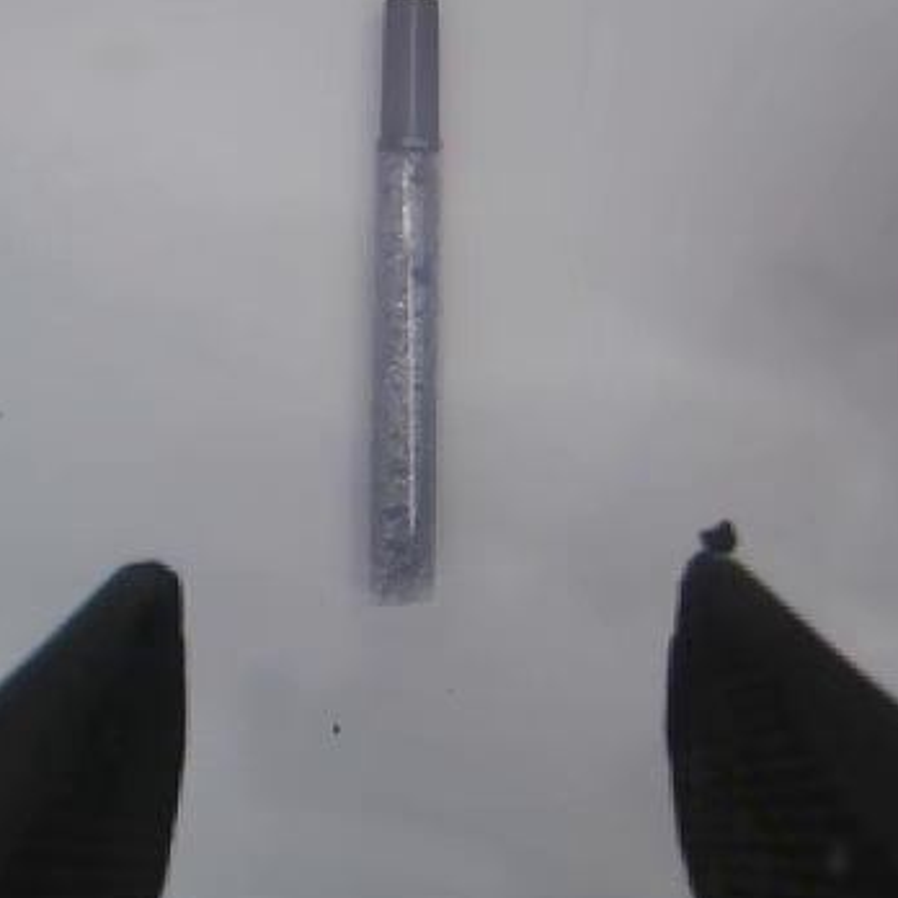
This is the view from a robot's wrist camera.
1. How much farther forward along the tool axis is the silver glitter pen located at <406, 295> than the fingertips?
0.150 m
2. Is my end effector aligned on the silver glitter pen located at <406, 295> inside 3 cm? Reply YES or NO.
YES
